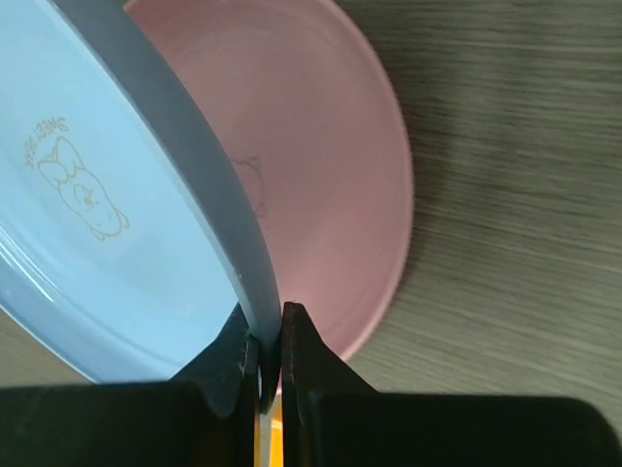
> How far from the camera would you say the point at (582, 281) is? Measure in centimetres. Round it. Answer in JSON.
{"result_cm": 18}
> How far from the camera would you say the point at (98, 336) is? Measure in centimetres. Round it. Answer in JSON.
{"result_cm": 22}
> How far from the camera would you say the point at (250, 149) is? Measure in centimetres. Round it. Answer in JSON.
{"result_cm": 24}
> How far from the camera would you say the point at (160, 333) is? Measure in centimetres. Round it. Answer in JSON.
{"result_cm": 20}
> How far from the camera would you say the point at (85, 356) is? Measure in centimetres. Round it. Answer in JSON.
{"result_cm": 22}
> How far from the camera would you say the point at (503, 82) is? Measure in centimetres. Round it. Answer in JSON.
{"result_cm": 18}
